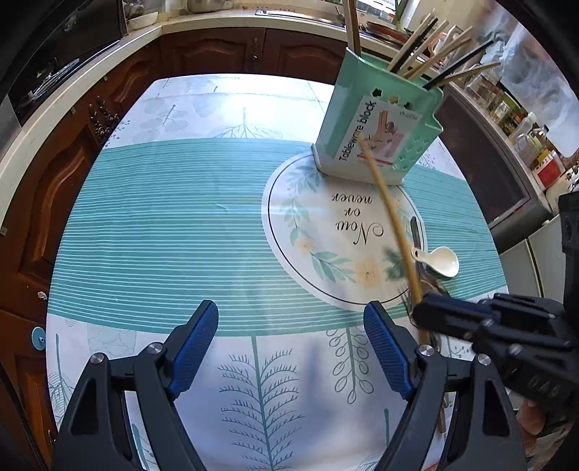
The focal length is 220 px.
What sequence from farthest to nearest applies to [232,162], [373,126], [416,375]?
[232,162] → [373,126] → [416,375]

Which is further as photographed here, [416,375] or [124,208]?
[124,208]

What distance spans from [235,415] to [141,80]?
75.9 centimetres

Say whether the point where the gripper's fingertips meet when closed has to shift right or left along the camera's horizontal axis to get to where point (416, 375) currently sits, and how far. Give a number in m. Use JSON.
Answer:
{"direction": "right", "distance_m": 0.048}

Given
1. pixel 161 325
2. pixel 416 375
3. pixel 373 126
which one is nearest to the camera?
pixel 416 375

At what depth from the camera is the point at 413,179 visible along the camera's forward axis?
0.289 meters

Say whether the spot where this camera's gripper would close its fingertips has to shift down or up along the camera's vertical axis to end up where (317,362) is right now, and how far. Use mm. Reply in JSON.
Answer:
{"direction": "down", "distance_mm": 61}

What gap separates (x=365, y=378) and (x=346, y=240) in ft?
0.439

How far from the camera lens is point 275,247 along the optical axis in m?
0.200

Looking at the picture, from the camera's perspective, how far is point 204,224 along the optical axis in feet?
0.644

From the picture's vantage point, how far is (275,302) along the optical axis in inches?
7.03

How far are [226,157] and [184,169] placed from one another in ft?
0.168

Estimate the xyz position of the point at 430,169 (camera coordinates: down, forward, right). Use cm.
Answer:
(-13.5, 31.7, 25.1)

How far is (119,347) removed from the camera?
5.21 inches

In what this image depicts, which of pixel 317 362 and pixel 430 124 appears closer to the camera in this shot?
pixel 317 362

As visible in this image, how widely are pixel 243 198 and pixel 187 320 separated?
0.127 metres

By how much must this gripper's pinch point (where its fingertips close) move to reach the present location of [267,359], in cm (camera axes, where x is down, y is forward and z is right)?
(5.4, 2.7, -1.6)

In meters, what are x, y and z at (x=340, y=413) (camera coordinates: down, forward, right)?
(0.141, 0.145, 0.044)

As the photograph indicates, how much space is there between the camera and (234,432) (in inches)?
4.91

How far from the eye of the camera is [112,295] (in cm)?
14.9

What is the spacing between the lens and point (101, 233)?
0.556ft

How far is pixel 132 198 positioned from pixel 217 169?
0.331 feet

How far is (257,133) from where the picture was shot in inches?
10.37

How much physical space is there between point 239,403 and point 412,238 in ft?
0.809

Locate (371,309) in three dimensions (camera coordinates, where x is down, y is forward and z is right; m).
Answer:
(0.033, 0.108, 0.044)

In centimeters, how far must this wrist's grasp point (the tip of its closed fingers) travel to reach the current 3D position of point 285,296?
5.2

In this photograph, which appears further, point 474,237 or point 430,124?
point 474,237
